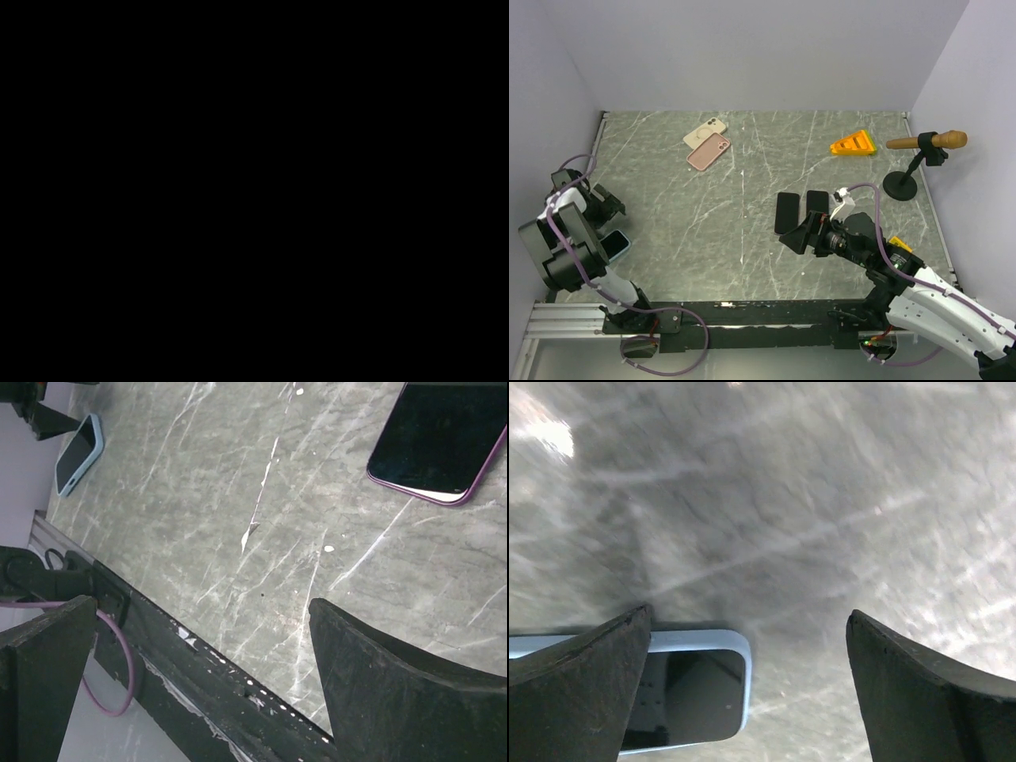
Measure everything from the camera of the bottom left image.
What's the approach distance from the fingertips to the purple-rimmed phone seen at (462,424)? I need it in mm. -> 129 mm
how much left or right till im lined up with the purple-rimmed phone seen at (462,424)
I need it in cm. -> 16.1 cm to the right
